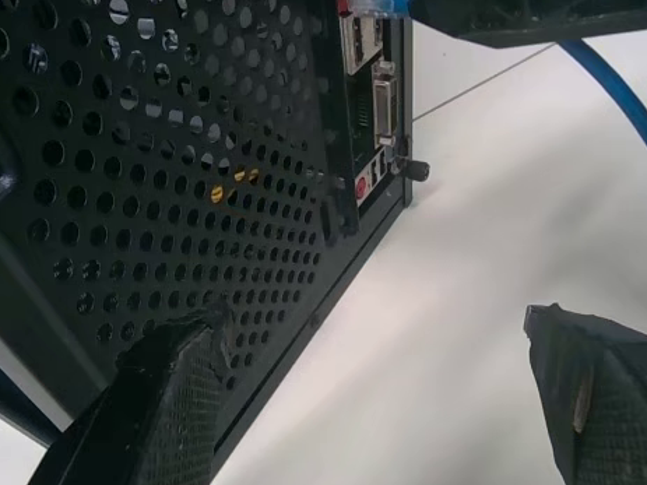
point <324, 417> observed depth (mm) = 206
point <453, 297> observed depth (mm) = 241
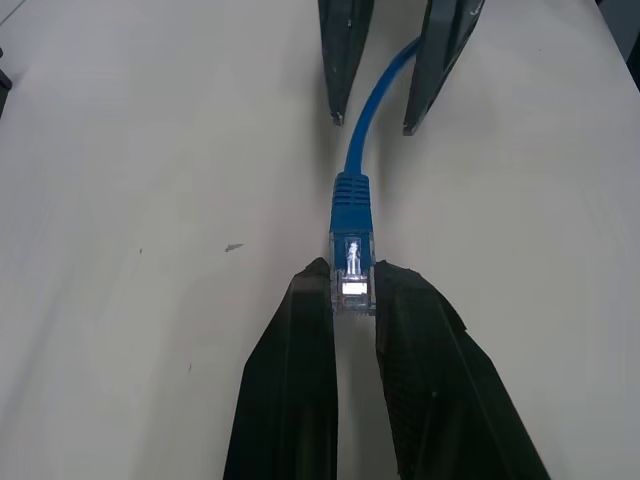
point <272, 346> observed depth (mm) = 69
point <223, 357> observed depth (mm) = 129
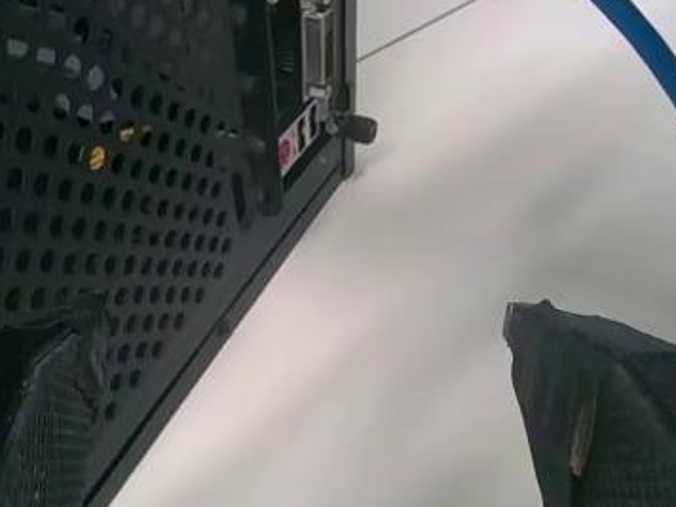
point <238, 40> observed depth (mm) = 195
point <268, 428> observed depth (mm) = 217
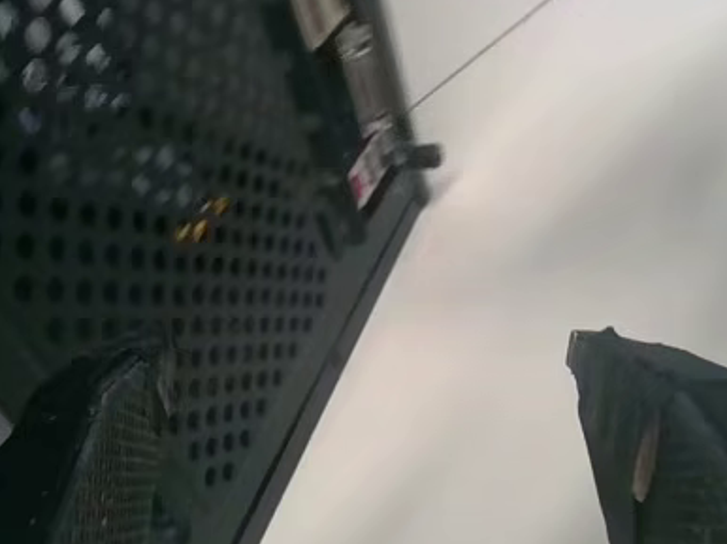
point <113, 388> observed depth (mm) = 80
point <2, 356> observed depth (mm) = 129
